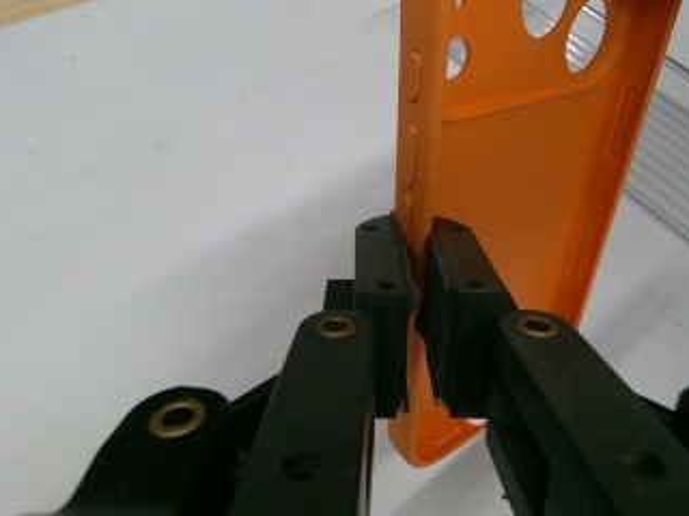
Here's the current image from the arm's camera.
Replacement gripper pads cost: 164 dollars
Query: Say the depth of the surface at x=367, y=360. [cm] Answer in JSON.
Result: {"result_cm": 6.4}
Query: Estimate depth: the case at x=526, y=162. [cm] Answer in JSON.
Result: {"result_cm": 10.5}
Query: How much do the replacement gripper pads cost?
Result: 164 dollars
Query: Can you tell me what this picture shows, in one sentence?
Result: A black robotic gripper is pinching the side of an orange phone case above a white surface.
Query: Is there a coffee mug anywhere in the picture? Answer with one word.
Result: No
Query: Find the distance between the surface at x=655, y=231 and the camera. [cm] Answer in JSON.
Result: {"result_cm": 23.4}
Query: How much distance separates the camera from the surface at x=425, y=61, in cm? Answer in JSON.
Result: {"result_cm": 7.4}
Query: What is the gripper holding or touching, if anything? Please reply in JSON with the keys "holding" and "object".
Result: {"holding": true, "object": "orange phone case"}
